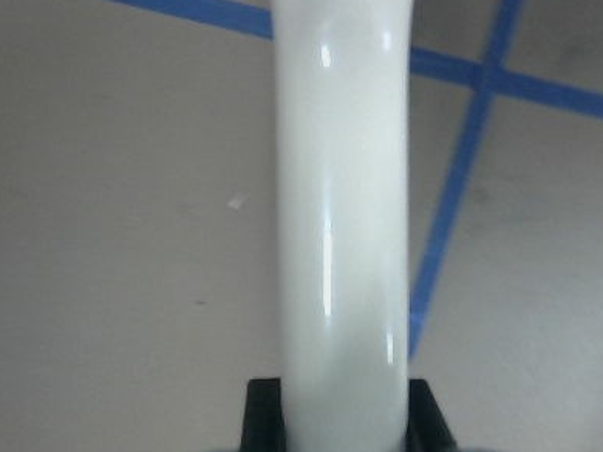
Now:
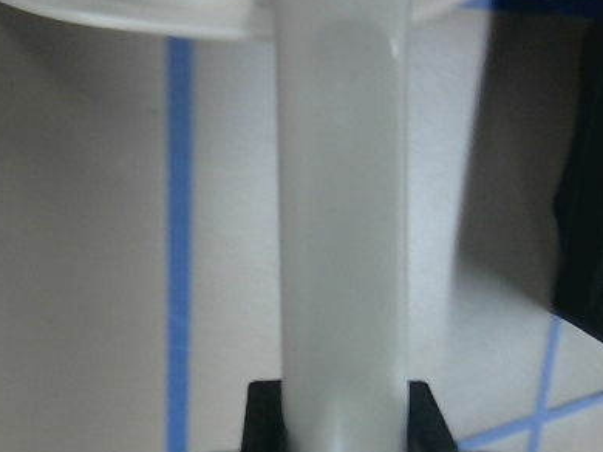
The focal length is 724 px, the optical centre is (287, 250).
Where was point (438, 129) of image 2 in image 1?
out of view
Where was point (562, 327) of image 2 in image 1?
out of view
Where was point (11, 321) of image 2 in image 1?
out of view
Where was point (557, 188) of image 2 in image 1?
out of view
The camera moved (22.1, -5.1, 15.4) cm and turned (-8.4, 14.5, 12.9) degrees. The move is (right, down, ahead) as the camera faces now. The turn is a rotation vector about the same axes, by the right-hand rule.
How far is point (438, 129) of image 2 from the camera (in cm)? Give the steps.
Same point in image 1: out of view, so can't triangulate
Estimated depth: about 32.3 cm
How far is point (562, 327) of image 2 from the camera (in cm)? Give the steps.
Same point in image 1: out of view, so can't triangulate
Estimated depth: about 42.1 cm
